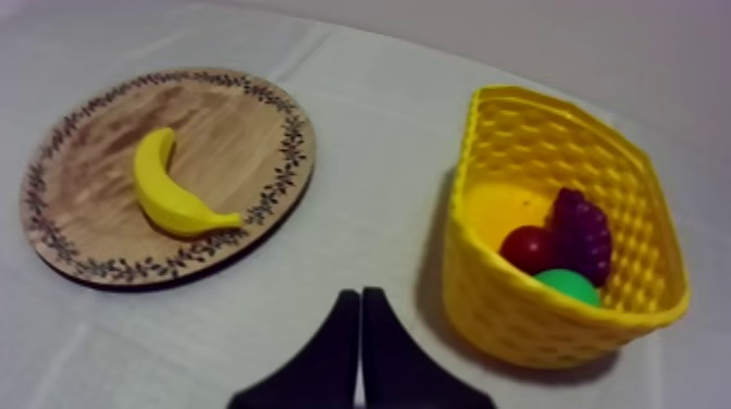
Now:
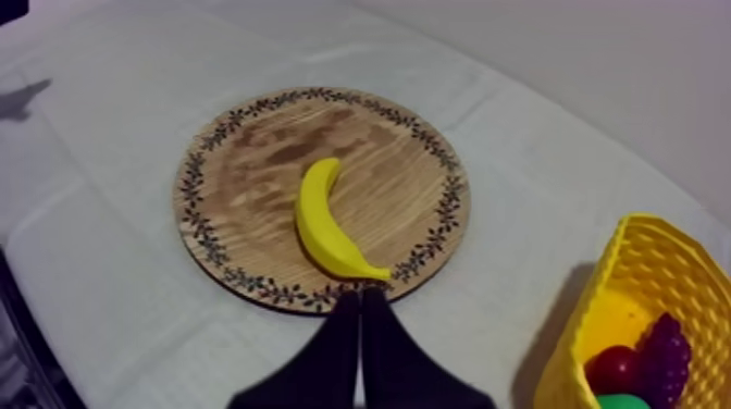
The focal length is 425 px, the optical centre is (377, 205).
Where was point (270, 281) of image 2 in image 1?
[121, 261]
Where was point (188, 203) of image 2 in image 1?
[34, 212]
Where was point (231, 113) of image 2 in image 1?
[65, 119]
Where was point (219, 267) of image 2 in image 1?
[70, 263]
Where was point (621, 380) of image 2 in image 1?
[539, 258]
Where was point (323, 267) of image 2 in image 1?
[171, 231]
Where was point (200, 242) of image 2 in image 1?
[50, 244]
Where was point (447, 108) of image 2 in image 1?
[279, 62]
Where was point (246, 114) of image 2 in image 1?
[80, 117]
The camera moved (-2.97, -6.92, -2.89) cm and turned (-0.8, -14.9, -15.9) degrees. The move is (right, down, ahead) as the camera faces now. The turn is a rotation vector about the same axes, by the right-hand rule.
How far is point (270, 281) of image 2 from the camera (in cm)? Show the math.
Same point in image 1: (121, 261)
Lens distortion: too large to triangulate
Depth ≈ 34.4 cm
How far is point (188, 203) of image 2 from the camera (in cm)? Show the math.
Same point in image 1: (34, 212)
Lens distortion: too large to triangulate
Depth ≈ 38.2 cm
